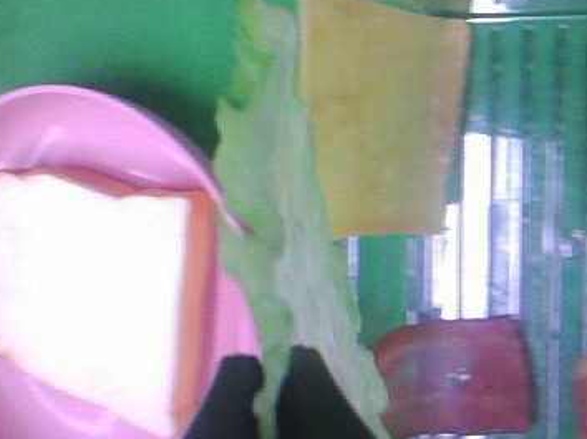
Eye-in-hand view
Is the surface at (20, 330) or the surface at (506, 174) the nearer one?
Going with the surface at (506, 174).
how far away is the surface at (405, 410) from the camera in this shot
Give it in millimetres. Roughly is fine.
That's 320 millimetres.
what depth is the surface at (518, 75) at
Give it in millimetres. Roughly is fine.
I'd estimate 303 millimetres.
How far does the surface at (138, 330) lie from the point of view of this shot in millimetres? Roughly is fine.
About 355 millimetres.
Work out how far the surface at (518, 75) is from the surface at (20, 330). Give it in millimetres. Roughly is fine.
The distance is about 250 millimetres.
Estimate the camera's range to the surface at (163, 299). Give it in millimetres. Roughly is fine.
The depth is 348 millimetres.
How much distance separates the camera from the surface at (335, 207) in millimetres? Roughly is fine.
It's 265 millimetres away.
